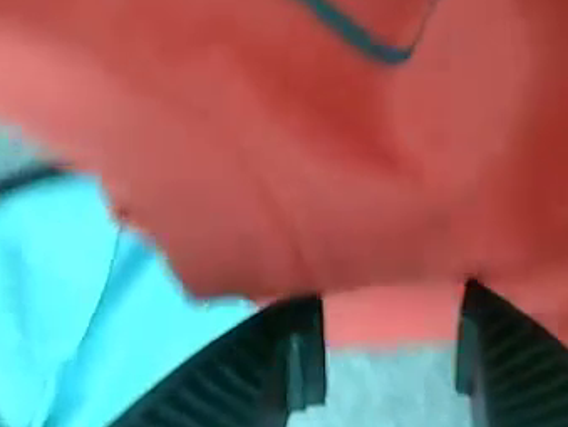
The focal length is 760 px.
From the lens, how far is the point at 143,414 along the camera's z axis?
102 mm

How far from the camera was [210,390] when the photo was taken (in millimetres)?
107

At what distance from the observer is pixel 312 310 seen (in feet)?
0.421

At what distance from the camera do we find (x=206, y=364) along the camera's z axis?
11.3 centimetres
